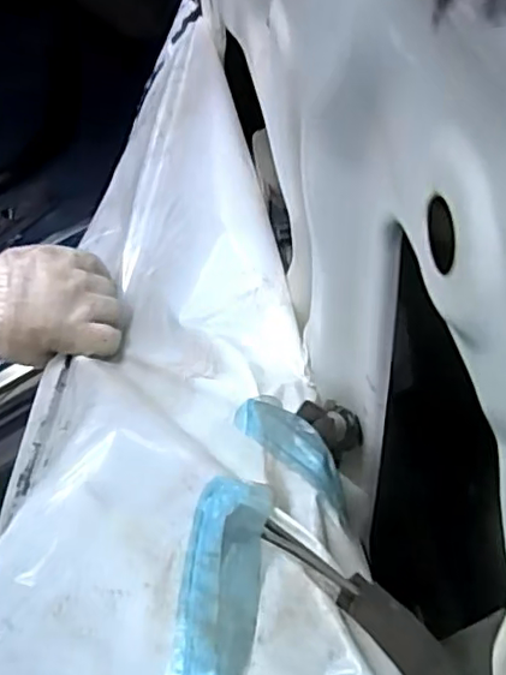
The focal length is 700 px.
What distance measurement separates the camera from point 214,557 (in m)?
0.308

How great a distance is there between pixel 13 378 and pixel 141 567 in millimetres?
701

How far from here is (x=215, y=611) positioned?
0.305 m

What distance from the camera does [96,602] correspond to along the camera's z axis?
338 mm

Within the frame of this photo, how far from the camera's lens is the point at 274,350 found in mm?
423

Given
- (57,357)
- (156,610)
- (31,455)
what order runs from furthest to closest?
(57,357) > (31,455) > (156,610)

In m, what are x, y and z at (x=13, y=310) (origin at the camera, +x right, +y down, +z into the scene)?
(-0.177, -0.017, 0.523)

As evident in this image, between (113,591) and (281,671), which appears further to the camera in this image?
(113,591)

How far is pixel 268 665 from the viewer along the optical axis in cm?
28.5

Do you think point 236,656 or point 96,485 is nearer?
point 236,656

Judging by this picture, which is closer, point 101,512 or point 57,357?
point 101,512

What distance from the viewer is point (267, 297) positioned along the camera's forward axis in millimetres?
440

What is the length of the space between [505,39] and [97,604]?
315 millimetres

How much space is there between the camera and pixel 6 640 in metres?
0.357

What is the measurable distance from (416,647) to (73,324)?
1.218 ft

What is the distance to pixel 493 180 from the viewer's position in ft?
0.469

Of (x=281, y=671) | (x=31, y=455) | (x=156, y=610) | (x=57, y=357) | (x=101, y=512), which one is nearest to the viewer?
(x=281, y=671)

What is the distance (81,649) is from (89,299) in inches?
11.12

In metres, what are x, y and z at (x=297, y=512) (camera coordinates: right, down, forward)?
(0.020, 0.079, 0.306)

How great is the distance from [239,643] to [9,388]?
2.470 ft

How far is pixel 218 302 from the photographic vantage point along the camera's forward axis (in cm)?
45.0

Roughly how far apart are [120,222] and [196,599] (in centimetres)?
43.7

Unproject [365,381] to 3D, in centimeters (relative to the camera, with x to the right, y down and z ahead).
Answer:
(5.5, 2.3, 33.7)
